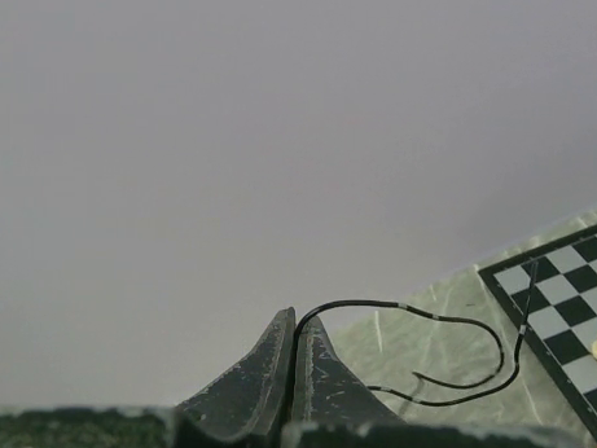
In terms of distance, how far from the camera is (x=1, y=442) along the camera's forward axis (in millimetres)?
33

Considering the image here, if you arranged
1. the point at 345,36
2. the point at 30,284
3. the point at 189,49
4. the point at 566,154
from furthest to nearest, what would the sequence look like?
the point at 566,154 → the point at 30,284 → the point at 345,36 → the point at 189,49

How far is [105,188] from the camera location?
0.46m

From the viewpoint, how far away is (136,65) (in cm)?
40.6

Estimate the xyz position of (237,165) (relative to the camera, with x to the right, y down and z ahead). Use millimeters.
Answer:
(-56, -54, 484)

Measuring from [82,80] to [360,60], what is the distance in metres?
0.23

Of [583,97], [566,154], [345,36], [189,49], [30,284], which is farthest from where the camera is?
[566,154]

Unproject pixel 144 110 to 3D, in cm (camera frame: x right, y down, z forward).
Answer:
(-12.6, -9.2, 42.8)

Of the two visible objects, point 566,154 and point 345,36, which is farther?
point 566,154

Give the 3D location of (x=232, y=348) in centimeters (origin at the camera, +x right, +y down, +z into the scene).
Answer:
(-8.3, 15.8, 63.6)

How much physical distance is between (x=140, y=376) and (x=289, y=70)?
405mm

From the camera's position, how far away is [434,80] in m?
0.49

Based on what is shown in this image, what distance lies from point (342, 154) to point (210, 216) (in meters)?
0.14

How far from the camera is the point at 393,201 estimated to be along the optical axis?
22.43 inches

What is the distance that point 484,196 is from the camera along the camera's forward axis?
0.61 meters

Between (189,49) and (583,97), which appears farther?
(583,97)

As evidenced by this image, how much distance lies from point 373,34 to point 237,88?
127 millimetres

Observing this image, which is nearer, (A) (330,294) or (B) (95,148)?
(B) (95,148)

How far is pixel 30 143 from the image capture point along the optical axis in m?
0.42

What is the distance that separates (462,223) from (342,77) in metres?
0.27

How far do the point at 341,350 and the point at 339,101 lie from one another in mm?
315

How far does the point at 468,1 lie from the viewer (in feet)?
1.49

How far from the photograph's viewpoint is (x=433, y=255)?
0.64 m
